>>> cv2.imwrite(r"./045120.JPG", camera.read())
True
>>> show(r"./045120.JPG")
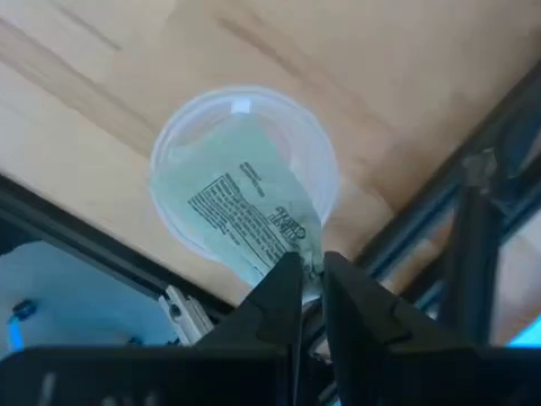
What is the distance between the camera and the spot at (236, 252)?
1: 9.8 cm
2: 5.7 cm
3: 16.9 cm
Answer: 1
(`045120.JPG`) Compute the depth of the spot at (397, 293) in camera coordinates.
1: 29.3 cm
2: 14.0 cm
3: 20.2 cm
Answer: 1
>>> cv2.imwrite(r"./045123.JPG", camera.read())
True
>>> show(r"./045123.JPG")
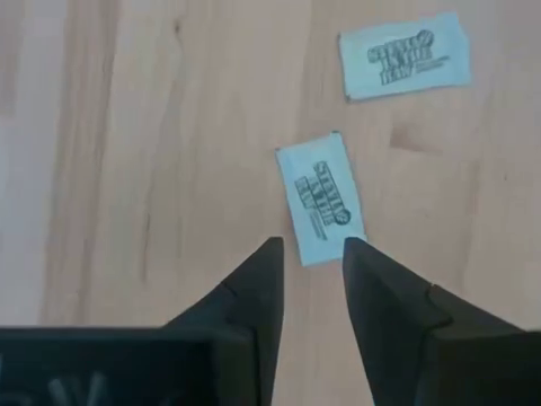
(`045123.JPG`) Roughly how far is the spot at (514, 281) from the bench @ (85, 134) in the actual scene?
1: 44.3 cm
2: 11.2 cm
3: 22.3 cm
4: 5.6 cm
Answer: 3
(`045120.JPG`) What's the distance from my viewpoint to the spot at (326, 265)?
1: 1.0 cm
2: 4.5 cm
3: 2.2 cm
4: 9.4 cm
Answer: 4
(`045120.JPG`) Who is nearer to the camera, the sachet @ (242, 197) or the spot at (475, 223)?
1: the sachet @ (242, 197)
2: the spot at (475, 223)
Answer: 1
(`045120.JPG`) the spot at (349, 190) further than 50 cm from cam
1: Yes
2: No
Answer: 2
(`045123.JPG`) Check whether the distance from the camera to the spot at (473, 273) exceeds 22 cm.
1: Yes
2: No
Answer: 2
